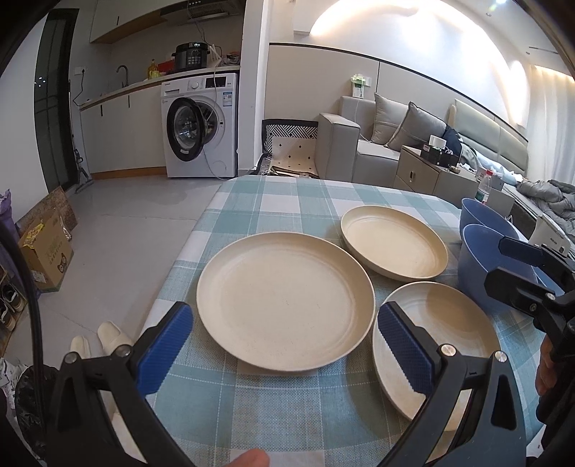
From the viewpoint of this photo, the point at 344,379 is 172 mm away.
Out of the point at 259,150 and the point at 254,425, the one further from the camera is the point at 259,150.
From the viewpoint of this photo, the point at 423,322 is 213 mm away.
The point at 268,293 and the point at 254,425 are 151 mm apart.
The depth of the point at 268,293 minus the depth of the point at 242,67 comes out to -908 mm.
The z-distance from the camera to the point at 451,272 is 296 mm.
